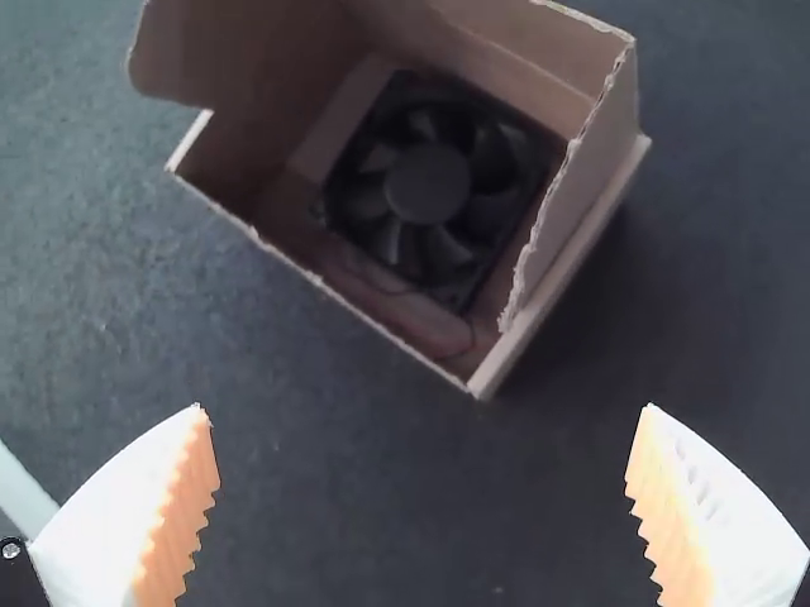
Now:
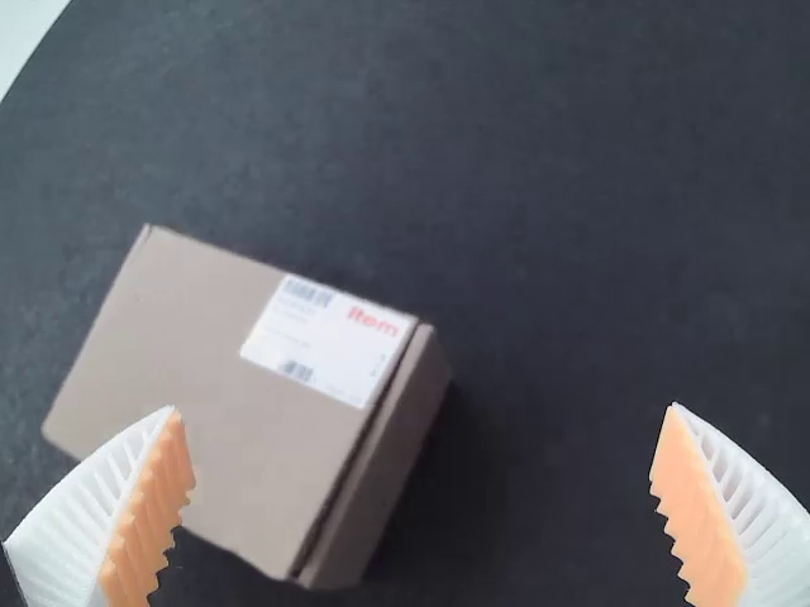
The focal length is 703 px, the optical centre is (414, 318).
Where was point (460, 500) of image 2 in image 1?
[620, 329]
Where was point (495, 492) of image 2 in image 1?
[657, 330]
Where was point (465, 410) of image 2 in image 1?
[643, 235]
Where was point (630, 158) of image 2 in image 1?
out of view
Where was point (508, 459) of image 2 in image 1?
[675, 299]
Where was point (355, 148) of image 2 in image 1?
out of view
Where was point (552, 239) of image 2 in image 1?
[749, 96]
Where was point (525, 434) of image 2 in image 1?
[697, 278]
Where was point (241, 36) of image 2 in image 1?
out of view
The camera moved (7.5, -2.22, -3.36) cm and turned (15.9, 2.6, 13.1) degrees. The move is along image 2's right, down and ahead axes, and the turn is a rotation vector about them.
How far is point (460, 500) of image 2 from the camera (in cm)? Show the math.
Same point in image 1: (620, 329)
Lens distortion: too large to triangulate
Estimated depth ≈ 37.3 cm
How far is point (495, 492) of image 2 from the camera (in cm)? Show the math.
Same point in image 1: (657, 330)
Lens distortion: too large to triangulate
Estimated depth ≈ 37.2 cm
